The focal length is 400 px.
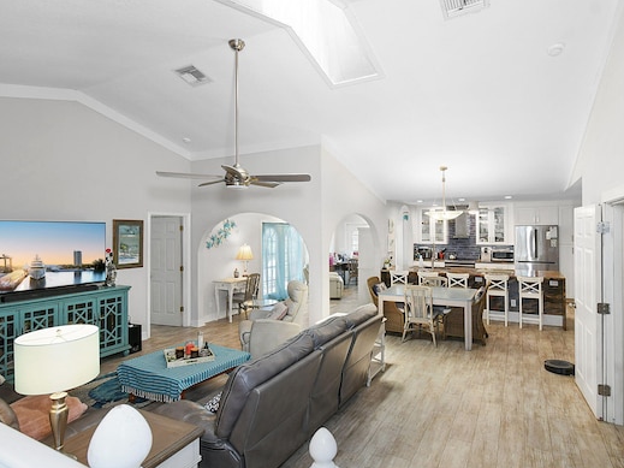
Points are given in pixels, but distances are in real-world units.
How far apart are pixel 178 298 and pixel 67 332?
5686mm

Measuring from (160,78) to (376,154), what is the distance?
3.33 m

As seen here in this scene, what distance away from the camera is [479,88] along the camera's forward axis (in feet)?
13.9

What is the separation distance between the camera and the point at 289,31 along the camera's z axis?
11.7 feet

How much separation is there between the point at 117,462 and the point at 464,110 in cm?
495

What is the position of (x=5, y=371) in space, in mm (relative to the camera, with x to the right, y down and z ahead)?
(-3303, 1475, 4374)

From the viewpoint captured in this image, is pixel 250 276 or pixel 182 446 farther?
pixel 250 276

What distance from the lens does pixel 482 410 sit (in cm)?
379

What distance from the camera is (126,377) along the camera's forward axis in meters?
3.79

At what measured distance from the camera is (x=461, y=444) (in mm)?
3212

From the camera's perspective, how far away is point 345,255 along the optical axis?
40.3 ft

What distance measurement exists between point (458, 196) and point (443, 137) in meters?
3.43

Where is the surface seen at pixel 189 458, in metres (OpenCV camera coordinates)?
(-0.58, 1.06, 1.91)

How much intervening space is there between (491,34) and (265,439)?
3.64 meters

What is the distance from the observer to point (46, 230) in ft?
15.9

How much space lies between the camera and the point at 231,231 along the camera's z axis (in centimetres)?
820

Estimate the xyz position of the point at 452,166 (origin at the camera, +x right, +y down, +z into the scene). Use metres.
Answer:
(2.35, -1.13, 6.59)

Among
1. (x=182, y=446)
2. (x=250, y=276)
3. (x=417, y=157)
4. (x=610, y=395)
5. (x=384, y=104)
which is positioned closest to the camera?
(x=182, y=446)

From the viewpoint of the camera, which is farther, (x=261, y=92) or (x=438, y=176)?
(x=438, y=176)

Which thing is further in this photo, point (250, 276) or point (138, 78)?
point (250, 276)

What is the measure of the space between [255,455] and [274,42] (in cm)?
342

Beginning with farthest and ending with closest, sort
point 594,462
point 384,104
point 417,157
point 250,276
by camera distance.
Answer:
point 250,276
point 417,157
point 384,104
point 594,462

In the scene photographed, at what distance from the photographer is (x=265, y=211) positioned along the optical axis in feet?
21.2
